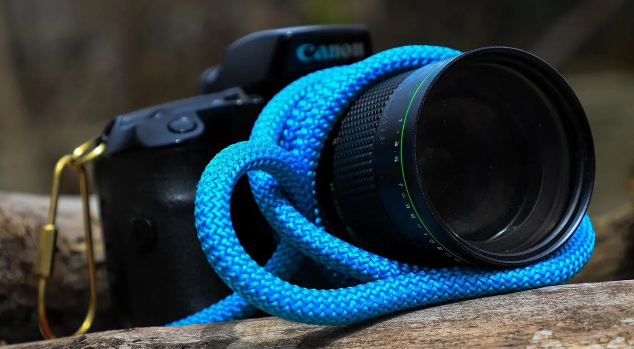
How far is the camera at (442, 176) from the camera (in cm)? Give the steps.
Endpoints: (100, 195), (584, 116)
Physical size ~ 19.4 cm
Size in the image = sqrt((584 - 100)**2 + (195 - 116)**2) = 490 px
Focal length ~ 1730 px
Depth = focal length * physical size / size in the image = 1730 * 19.4 / 490 = 68.5 cm
